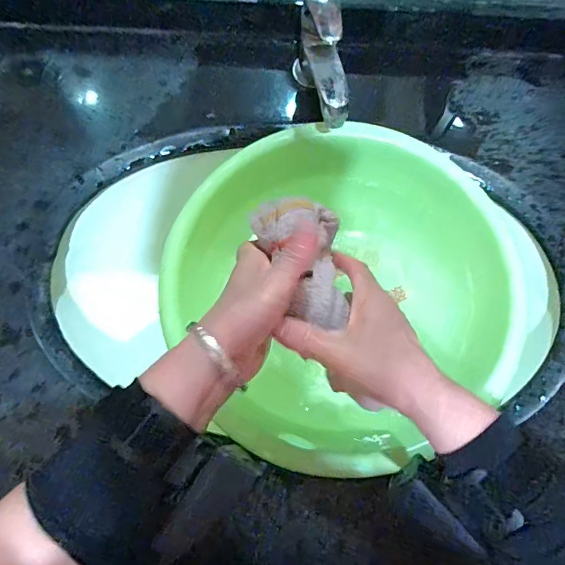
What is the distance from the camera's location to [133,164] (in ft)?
1.471

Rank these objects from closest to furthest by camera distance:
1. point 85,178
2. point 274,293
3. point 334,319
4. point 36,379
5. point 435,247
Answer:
point 274,293, point 334,319, point 36,379, point 85,178, point 435,247

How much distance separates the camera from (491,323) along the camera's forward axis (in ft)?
1.430

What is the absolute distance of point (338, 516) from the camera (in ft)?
1.195

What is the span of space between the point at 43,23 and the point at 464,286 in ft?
1.745

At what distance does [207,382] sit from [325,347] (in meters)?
0.078

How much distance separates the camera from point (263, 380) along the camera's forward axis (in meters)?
0.467

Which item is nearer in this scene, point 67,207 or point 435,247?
point 67,207

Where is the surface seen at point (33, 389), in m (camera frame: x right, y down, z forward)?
(-0.223, 0.095, 0.384)

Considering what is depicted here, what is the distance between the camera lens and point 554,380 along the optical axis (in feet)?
1.325

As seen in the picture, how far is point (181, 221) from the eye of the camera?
42.7 cm

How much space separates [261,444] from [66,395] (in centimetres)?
18.2

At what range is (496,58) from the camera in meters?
0.474

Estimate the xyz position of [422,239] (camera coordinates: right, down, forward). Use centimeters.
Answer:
(16.0, -4.9, 49.0)

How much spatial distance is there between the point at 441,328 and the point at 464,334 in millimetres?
26

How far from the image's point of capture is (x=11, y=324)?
0.398m

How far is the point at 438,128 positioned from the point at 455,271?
0.510 ft

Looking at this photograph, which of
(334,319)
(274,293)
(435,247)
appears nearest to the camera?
(274,293)

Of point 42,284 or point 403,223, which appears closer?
point 42,284

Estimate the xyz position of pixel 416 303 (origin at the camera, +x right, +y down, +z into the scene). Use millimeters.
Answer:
(155, 24, 498)

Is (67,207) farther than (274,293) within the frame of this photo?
Yes

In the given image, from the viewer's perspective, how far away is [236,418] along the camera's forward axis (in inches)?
16.04

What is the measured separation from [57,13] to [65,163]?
0.165 metres
